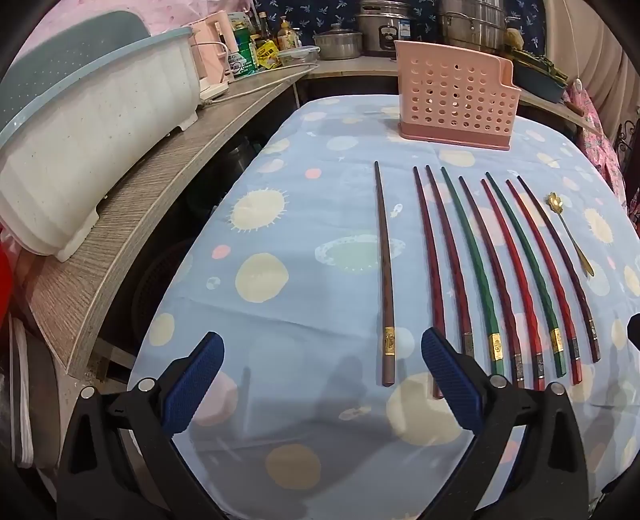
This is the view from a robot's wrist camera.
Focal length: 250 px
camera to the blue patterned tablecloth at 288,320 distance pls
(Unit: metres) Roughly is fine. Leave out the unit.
0.18

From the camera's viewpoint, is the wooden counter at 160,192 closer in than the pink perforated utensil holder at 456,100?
Yep

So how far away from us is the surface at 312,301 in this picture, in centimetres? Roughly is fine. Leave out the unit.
18

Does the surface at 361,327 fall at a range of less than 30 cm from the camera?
Yep

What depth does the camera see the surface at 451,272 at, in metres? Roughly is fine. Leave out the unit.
0.18

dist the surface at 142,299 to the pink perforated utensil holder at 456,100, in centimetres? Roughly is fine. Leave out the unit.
70

